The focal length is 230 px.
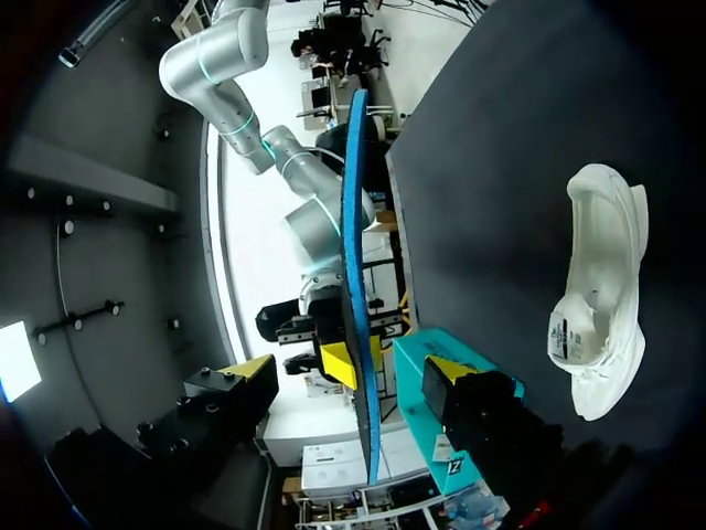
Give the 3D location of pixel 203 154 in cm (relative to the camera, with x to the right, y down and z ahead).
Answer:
(-209.2, -165.4, 251.6)

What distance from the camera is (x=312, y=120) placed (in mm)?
2883

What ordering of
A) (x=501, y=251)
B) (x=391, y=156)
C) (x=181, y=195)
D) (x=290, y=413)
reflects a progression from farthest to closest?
(x=290, y=413) > (x=181, y=195) > (x=391, y=156) > (x=501, y=251)

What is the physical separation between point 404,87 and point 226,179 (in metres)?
2.74

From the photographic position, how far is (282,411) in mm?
3339

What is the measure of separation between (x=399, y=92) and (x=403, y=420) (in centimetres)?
433.5

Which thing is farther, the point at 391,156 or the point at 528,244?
the point at 391,156

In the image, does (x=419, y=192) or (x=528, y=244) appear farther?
(x=419, y=192)

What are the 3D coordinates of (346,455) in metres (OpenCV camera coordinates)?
(-0.056, 2.465, 2.400)

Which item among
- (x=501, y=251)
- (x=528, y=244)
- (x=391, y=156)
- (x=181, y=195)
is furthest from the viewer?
(x=181, y=195)

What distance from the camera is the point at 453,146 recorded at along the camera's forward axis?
17.21 inches

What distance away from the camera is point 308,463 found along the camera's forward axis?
2.27 meters

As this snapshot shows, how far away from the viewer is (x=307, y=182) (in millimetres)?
405

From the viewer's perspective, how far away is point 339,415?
10.481ft

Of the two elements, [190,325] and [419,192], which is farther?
[190,325]

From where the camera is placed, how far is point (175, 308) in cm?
265.7

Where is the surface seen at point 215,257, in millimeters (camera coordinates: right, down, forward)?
(-1804, -172, 2735)

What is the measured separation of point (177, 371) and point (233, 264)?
1.79 meters

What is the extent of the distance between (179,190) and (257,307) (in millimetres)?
2114

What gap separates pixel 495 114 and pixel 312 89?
3481 millimetres

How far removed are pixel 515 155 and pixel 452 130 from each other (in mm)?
204

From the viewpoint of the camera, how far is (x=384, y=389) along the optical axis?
132.26 inches

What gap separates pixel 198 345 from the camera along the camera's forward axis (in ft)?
8.98
